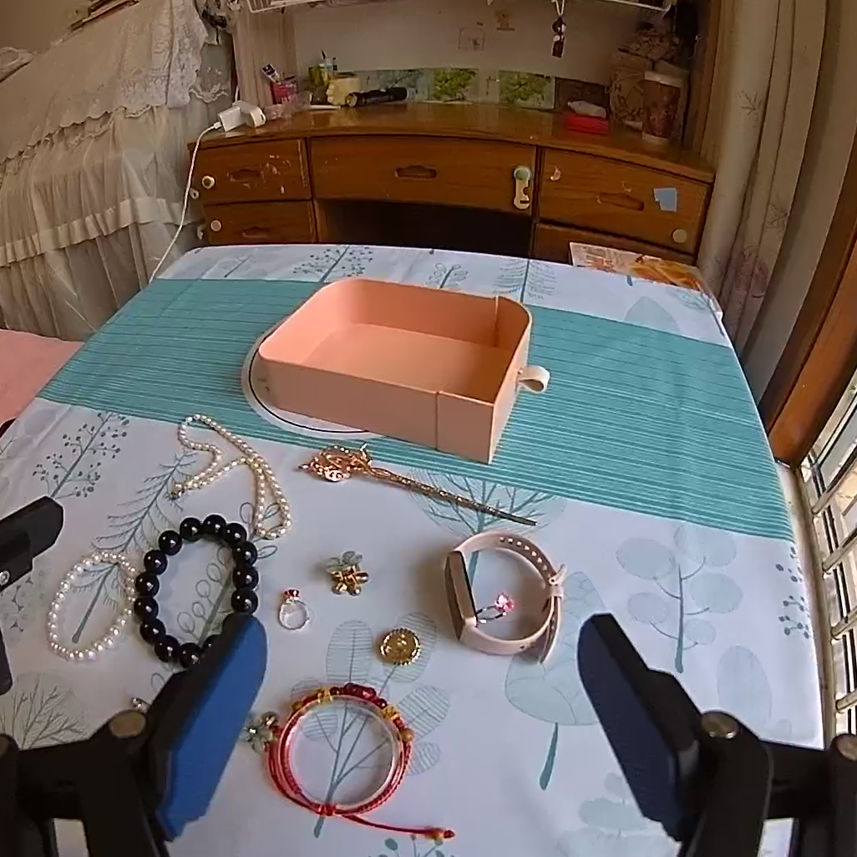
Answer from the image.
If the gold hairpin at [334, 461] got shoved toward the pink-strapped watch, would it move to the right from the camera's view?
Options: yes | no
yes
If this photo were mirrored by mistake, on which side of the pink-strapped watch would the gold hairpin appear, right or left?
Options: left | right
right
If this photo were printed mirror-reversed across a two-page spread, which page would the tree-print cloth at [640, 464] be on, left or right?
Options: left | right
left
